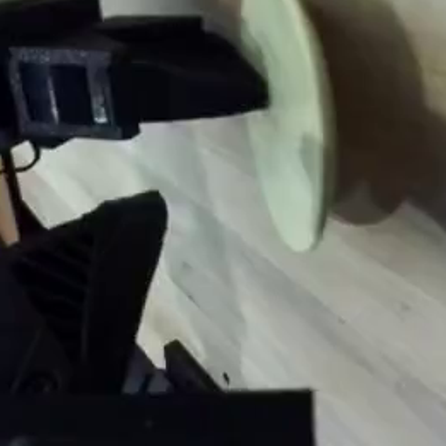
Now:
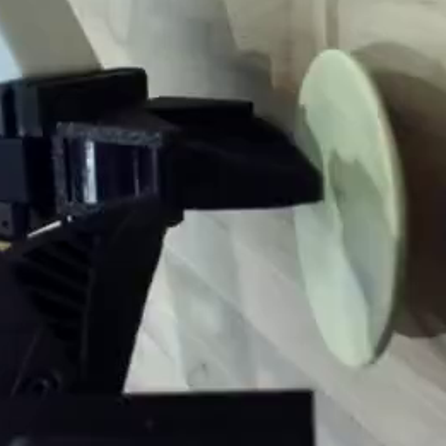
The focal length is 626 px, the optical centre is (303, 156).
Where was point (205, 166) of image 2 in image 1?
[153, 80]
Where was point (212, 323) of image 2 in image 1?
[188, 225]
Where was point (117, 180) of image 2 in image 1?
[74, 99]
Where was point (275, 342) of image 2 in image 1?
[244, 238]
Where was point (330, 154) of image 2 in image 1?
[271, 63]
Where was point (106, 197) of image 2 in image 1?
[67, 116]
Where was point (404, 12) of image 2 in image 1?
out of view
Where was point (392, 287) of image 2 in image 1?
[320, 178]
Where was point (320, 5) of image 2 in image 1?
out of view
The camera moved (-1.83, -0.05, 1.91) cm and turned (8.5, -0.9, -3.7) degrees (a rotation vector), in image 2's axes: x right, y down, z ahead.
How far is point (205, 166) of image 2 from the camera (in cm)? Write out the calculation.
Same point in image 1: (153, 80)
Lens distortion: small
Corrected for the turn = (153, 80) rotated by (-8.5, 0.9, 3.7) degrees = (167, 164)
Disparity in x = 167 − 205 = -38 px
Pixels from centre = 167 − 303 = -136 px
Depth = (focal length × move right − pixels from centre × move ahead) ÷ disparity = (626 × (-1.83) − (-136) × 1.91) ÷ (-38) = (-1145.58 − (-259.76)) ÷ (-38) = -885.82 ÷ (-38) = 23.3 cm
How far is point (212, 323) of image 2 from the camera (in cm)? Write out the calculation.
Same point in image 1: (188, 225)
Lens distortion: small
Corrected for the turn = (188, 225) rotated by (-8.5, 0.9, 3.7) degrees = (188, 313)
Disparity in x = 188 − 212 = -24 px
Pixels from centre = 188 − 303 = -115 px
Depth = (focal length × move right − pixels from centre × move ahead) ÷ disparity = (626 × (-1.83) − (-115) × 1.91) ÷ (-24) = (-1145.58 − (-219.65)) ÷ (-24) = -925.93 ÷ (-24) = 38.6 cm
